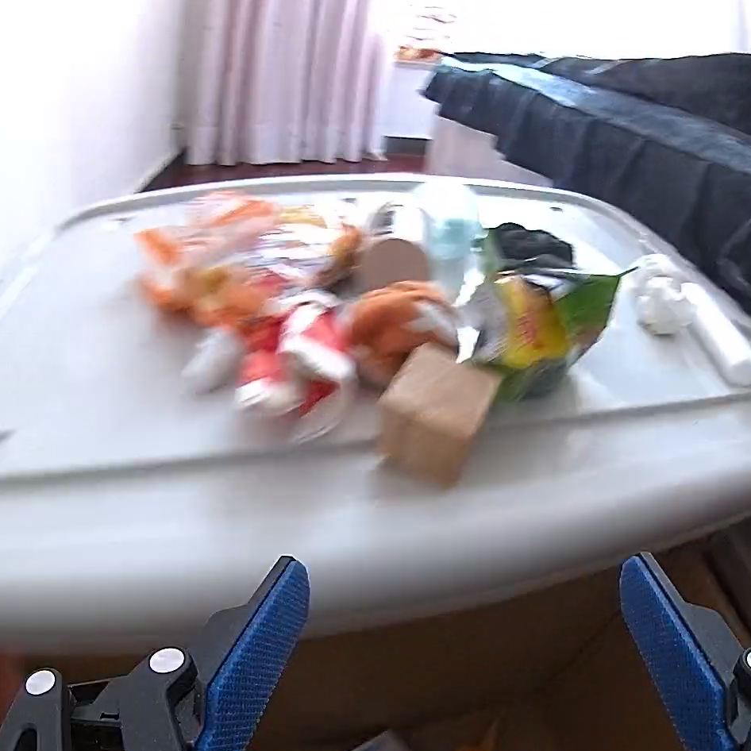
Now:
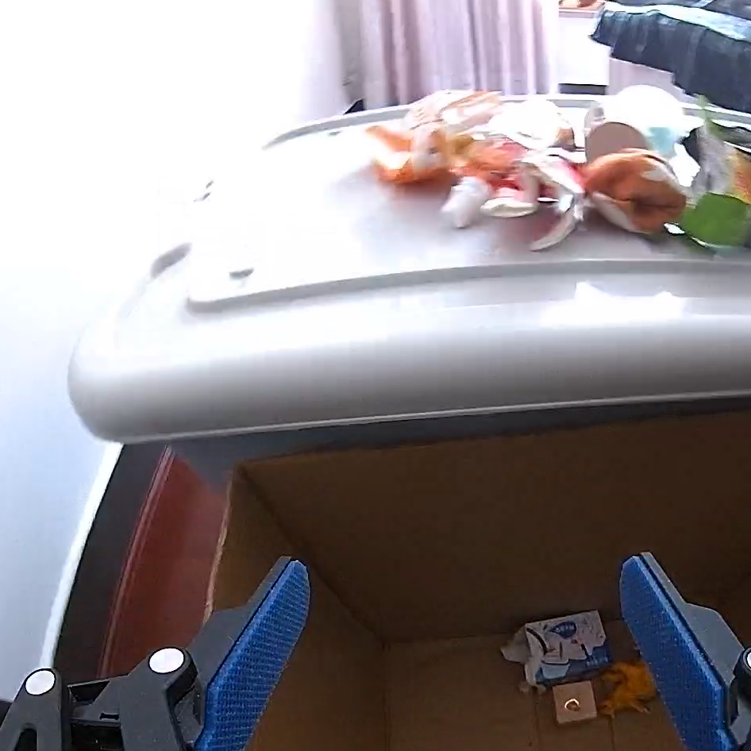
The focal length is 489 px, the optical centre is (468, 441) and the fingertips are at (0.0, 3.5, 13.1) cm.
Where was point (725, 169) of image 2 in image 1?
[503, 319]
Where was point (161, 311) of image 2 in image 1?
out of view
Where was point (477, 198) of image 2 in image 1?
[226, 357]
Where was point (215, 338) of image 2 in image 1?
out of view
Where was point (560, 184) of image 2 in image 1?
[303, 352]
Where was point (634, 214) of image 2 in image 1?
[397, 373]
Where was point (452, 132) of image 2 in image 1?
[207, 263]
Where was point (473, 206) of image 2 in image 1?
[222, 364]
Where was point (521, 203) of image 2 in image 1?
[260, 378]
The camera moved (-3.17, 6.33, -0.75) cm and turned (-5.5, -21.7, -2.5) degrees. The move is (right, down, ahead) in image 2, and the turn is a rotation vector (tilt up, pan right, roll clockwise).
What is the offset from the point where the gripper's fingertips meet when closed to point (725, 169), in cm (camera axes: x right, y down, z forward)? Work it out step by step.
In image 1: (503, 319)
Lens distortion: too large to triangulate
Depth ≈ 17.9 cm
Right of the camera ≈ 12.0 cm
Down from the camera ≈ -12.7 cm
Offset = (right, down, depth) − fingertips = (12.0, -12.7, 17.9) − (0.0, 3.5, 13.1) = (12.0, -16.2, 4.8) cm
Would closing now pinch that exact spot? no
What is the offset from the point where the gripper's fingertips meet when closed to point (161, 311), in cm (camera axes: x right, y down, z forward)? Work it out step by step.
In image 1: out of view, so can't triangulate
Depth ≈ 22.5 cm
Right of the camera ≈ -17.0 cm
Down from the camera ≈ -7.2 cm
Offset = (right, down, depth) − fingertips = (-17.0, -7.2, 22.5) − (0.0, 3.5, 13.1) = (-17.0, -10.7, 9.4) cm
Would closing now pinch that exact spot? no
